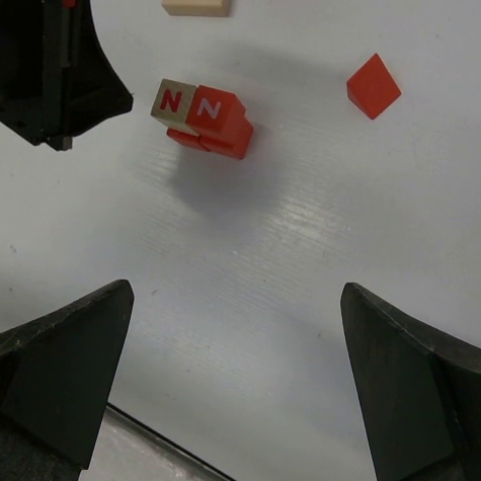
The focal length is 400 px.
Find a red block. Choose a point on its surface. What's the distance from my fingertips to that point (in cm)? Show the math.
Where the fingertips would meet: at (234, 291), depth ≈ 14.9 cm
Red block: at (373, 90), depth ≈ 29.4 cm
Ahead = object depth − fingertip depth = 29.4 − 14.9 = 14.5 cm
Right of the fingertips ≈ 9.7 cm
Down from the fingertips ≈ -13.0 cm
Distance = √(ahead² + right² + down²) = √(14.5² + 9.7² + (-13.0)²) = 21.8 cm
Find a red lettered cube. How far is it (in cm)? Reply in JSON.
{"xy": [237, 149], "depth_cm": 31.4}
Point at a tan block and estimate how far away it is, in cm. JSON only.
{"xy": [174, 98], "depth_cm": 28.6}
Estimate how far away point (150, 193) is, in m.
0.35
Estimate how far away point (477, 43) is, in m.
0.29
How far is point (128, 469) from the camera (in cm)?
34.0
